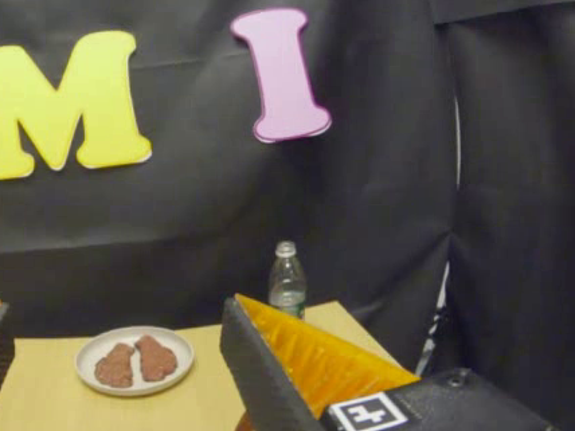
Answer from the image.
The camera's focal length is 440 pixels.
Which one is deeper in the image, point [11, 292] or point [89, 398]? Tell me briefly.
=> Point [11, 292] is further.
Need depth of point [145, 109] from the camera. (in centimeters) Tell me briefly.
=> I'd say 81.6 cm.
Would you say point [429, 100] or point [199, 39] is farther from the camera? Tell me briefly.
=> Point [429, 100], I'd say.
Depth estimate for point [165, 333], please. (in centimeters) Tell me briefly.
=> Point [165, 333] sits about 75.6 cm away.
